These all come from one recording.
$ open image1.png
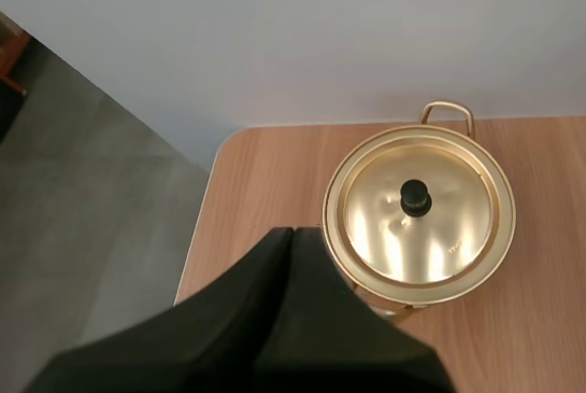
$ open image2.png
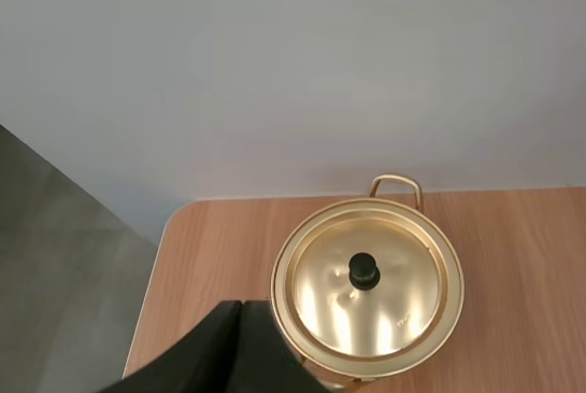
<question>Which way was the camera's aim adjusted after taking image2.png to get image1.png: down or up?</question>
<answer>down</answer>
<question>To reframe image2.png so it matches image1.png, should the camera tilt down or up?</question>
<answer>down</answer>
